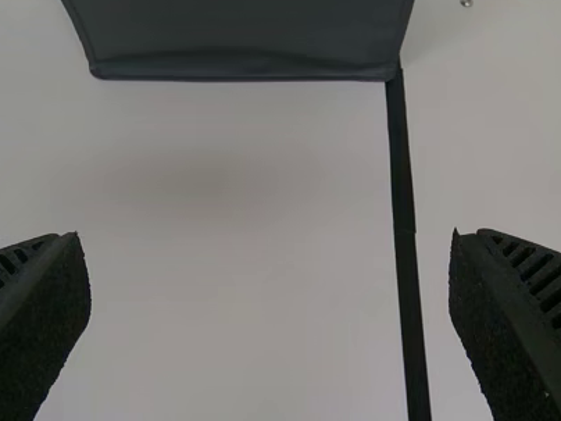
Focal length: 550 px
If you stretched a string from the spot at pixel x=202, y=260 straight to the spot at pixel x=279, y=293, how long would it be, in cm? 7.0 cm or so.
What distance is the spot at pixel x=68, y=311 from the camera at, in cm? Its depth is about 10.9 cm.
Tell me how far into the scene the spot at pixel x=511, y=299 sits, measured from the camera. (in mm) Maybe 87 mm.
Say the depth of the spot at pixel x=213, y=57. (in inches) I'd estimate 20.0 in.
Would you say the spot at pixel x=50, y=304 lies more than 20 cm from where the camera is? no
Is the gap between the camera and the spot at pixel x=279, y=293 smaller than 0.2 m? no
